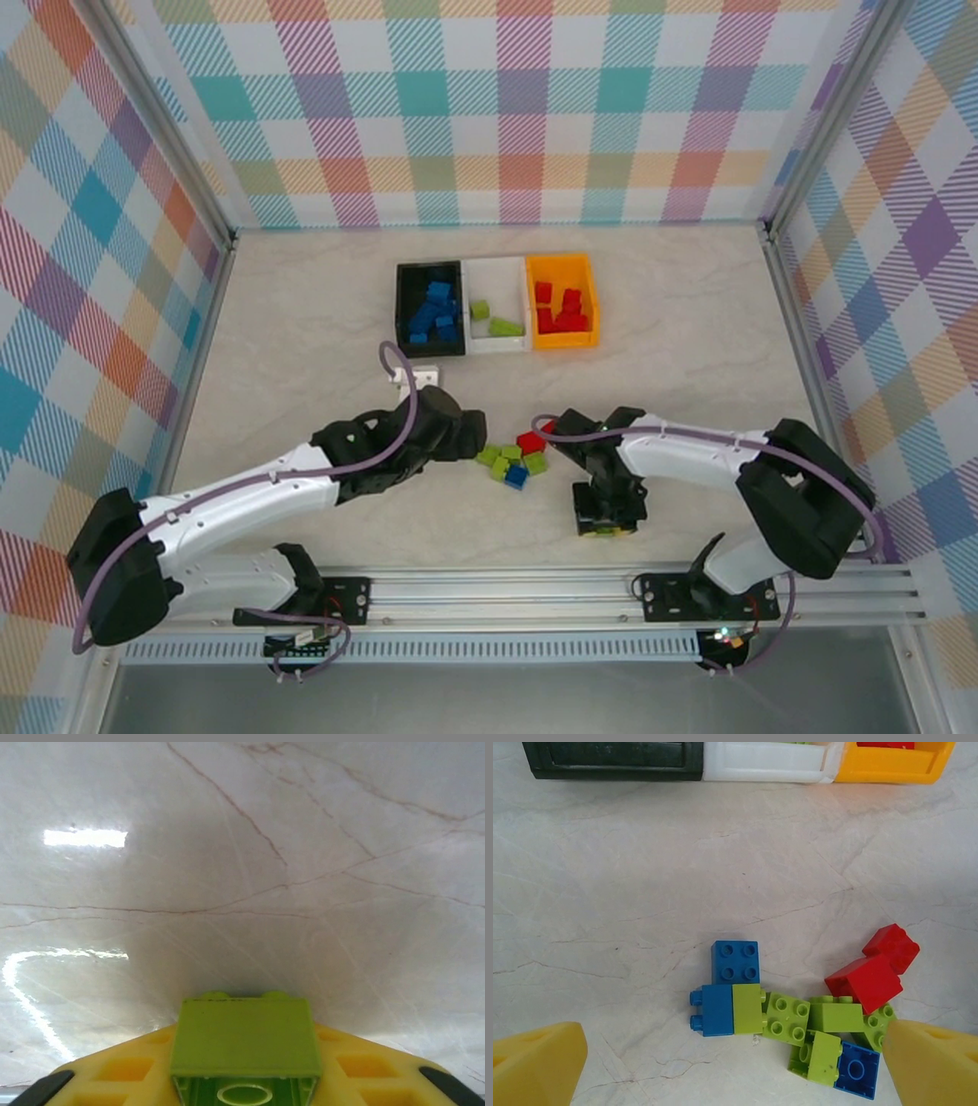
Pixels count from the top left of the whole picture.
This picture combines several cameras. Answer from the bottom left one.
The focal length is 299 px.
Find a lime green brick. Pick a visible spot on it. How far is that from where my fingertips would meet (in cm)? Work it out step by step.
Where the fingertips would meet: at (243, 1037), depth ≈ 9.3 cm
Lime green brick: at (244, 1038), depth ≈ 6.7 cm
Ahead = object depth − fingertip depth = 6.7 − 9.3 = -2.6 cm
Right of the fingertips ≈ 0.0 cm
Down from the fingertips ≈ -1.0 cm
Total distance = √(ahead² + right² + down²) = √((-2.6)² + 0.0² + (-1.0)²) = 2.8 cm
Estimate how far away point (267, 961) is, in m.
0.074
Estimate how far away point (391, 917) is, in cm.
6.3
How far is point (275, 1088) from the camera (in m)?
0.079
